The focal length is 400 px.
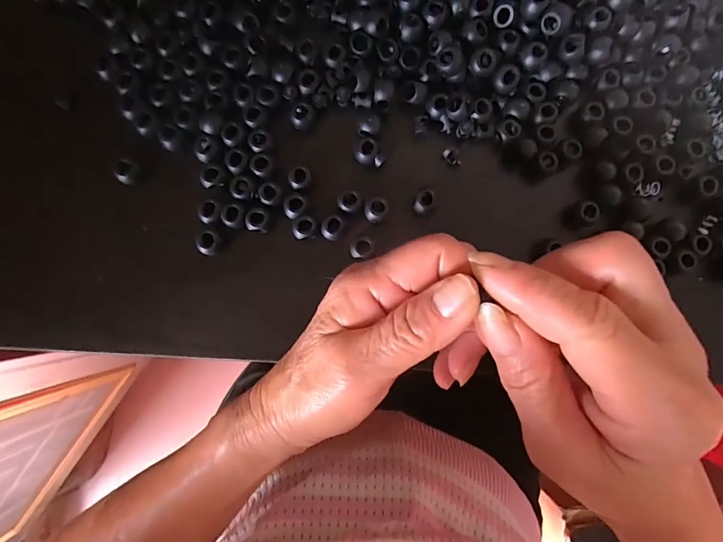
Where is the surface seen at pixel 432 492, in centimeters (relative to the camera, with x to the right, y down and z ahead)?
(5.0, 15.8, 28.4)

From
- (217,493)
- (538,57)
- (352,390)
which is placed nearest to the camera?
(352,390)

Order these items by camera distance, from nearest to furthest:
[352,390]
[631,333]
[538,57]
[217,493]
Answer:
[631,333] < [352,390] < [217,493] < [538,57]

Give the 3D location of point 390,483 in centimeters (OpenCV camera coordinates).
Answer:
(2.0, 14.9, 28.1)

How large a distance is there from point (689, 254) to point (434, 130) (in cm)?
16.3

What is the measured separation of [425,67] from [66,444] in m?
0.896

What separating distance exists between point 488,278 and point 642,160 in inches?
6.39

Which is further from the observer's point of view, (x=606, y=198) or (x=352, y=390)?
(x=606, y=198)

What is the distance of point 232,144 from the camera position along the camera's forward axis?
232mm

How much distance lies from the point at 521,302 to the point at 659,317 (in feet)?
0.150

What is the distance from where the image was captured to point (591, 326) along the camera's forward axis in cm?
12.6

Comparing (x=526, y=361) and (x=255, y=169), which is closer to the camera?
(x=526, y=361)

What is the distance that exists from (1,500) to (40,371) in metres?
0.320

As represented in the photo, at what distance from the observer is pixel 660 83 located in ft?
0.780

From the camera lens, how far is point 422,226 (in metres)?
0.243

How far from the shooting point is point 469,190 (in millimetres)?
245

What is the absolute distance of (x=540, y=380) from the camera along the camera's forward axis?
14.5 cm

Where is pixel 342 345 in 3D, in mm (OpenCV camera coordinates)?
(-7, 29, 158)

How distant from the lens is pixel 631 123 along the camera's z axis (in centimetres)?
23.6

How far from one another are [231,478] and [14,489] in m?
0.769

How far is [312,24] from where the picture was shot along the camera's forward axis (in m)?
0.242

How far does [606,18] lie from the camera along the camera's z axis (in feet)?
0.749

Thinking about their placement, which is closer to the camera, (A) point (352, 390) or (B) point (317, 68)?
(A) point (352, 390)
